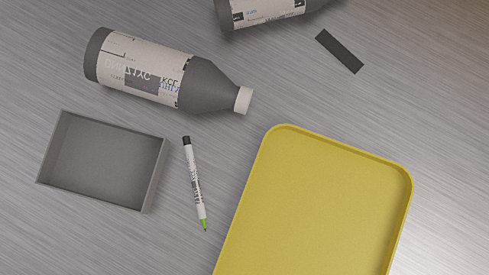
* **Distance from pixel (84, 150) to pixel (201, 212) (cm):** 15.4
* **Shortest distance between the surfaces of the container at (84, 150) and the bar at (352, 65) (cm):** 21.2
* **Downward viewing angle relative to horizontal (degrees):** 81
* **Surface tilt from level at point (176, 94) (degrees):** 44
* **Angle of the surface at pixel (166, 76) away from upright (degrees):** 75
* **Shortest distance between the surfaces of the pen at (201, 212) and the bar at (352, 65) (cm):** 19.1
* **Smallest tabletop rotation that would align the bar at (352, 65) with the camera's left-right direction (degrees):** 44
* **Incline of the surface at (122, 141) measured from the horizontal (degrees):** 0
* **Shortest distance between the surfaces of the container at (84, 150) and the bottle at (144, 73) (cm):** 3.5
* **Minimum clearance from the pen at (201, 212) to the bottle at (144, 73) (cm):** 2.8
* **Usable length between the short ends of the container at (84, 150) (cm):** 11.7
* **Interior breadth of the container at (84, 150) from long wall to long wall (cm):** 8.2
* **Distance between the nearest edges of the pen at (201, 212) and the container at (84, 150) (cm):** 1.4
